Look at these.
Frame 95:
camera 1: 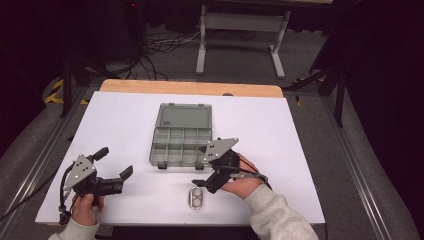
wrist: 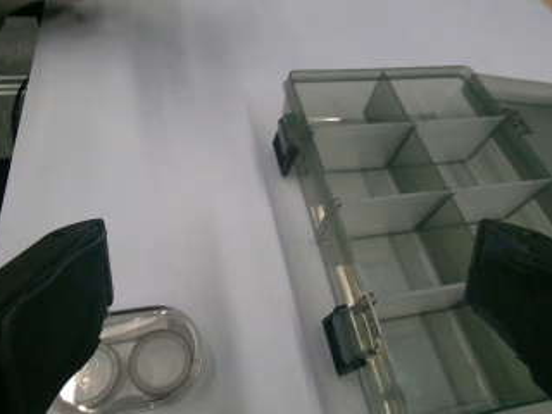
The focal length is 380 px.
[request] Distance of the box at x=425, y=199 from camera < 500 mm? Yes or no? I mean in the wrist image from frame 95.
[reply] Yes.
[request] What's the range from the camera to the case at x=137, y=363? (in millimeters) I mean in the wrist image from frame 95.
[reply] 153 mm.
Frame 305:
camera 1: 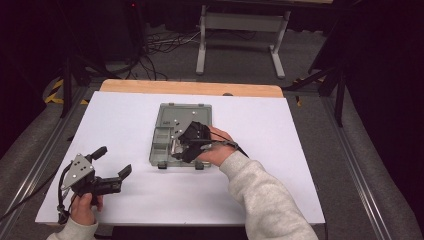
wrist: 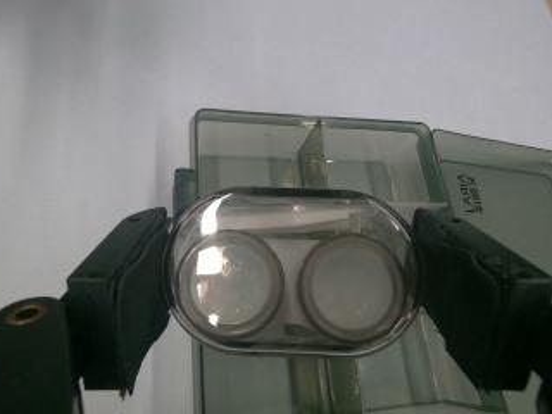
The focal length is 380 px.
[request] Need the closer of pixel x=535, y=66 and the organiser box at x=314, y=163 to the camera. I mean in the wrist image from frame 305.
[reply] The nearer one is the organiser box at x=314, y=163.
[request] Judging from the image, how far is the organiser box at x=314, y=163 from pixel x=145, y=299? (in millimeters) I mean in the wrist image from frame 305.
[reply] Roughly 140 mm.
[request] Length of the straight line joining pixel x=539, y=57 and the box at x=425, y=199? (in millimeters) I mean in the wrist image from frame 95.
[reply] The distance is about 268 mm.
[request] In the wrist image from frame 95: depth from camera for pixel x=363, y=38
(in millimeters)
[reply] That's 335 mm.
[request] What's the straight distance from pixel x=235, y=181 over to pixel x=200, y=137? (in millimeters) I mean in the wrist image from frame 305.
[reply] roughly 35 mm
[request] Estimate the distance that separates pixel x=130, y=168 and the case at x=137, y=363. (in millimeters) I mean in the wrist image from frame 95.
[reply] I'd say 119 mm.
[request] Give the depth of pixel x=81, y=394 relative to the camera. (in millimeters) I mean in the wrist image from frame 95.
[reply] I'd say 144 mm.
